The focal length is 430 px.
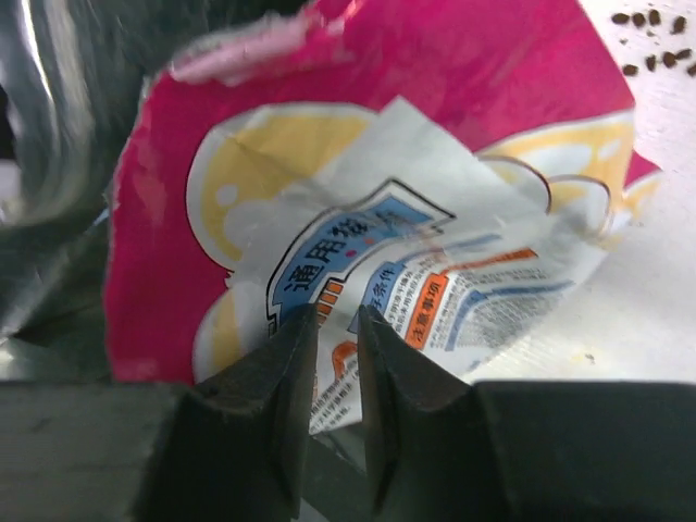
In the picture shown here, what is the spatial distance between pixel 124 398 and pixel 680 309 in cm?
35.2

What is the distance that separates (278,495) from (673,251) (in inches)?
12.61

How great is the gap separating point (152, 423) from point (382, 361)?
0.220ft

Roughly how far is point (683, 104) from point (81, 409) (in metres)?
0.36

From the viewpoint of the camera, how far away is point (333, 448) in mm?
419

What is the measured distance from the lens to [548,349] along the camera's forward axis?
32.5cm

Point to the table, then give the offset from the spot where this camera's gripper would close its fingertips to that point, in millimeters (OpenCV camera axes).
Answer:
(653, 44), offset (209, -163, 135)

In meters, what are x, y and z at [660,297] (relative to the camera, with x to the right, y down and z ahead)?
(0.216, 0.026, 0.291)

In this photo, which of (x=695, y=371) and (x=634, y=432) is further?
(x=695, y=371)

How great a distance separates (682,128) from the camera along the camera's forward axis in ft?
0.92

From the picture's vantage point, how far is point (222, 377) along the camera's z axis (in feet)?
0.27

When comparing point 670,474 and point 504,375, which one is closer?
point 670,474

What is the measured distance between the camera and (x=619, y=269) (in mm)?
301

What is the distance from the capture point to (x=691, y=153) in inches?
10.96

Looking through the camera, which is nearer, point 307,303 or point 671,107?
point 307,303

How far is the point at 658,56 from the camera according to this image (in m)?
0.28

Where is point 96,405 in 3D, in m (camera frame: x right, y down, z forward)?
(-0.019, 0.011, 0.032)

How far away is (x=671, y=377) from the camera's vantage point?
0.29 meters
